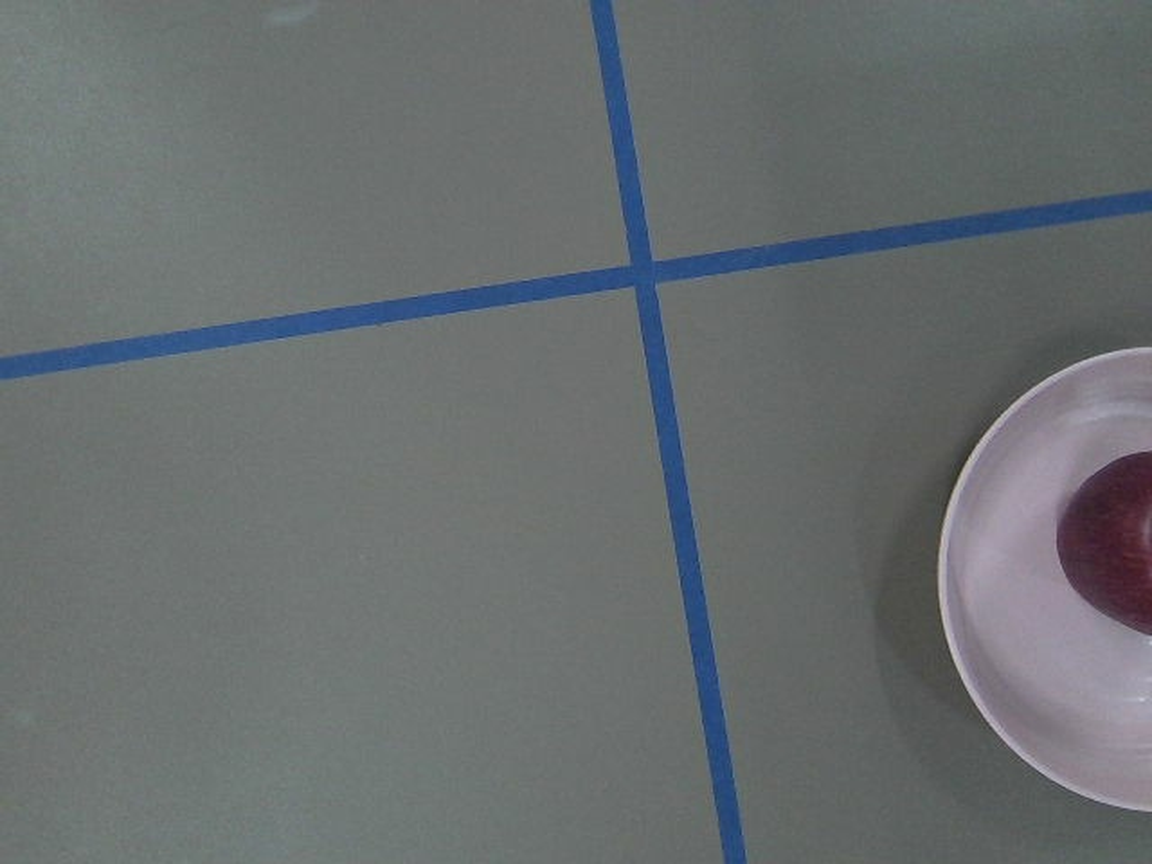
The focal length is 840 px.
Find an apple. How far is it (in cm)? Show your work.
Location: (1106, 522)
Edge pixels: (1104, 467), (1104, 612)
Size in pixels = 612 − 467 = 145 px
Physical size ≈ 6.1 cm
Depth = focal length × physical size ÷ size in pixels = 840 × 6.1 ÷ 145 = 35.3 cm
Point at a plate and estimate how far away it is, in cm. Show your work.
Location: (1057, 675)
Edge pixels: (1045, 380), (1045, 773)
Size in pixels = 773 − 380 = 393 px
Physical size ≈ 16.8 cm
Depth = focal length × physical size ÷ size in pixels = 840 × 16.8 ÷ 393 = 35.9 cm
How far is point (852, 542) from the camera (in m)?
0.383
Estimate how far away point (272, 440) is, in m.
0.378
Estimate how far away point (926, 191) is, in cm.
38.8
